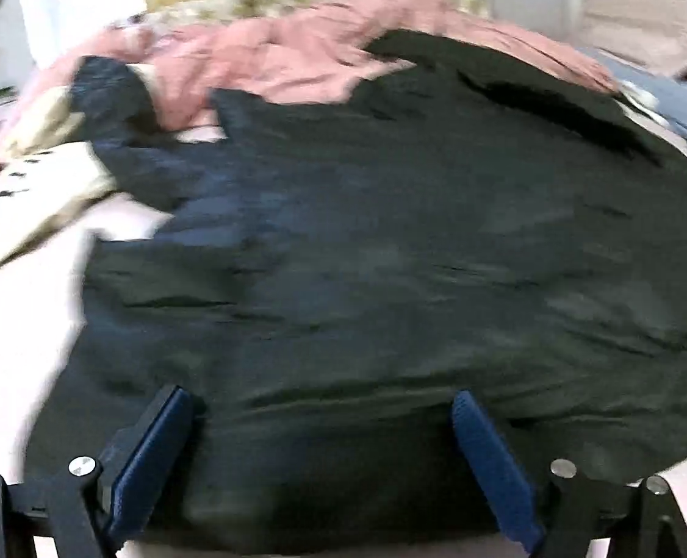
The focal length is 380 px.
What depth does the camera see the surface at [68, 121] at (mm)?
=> 442 mm
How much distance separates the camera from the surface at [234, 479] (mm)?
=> 100 mm
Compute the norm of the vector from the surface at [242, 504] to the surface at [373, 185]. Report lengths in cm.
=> 23.5 cm
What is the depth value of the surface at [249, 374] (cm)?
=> 13.5 cm
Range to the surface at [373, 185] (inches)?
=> 10.9 in
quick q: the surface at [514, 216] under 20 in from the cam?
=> yes
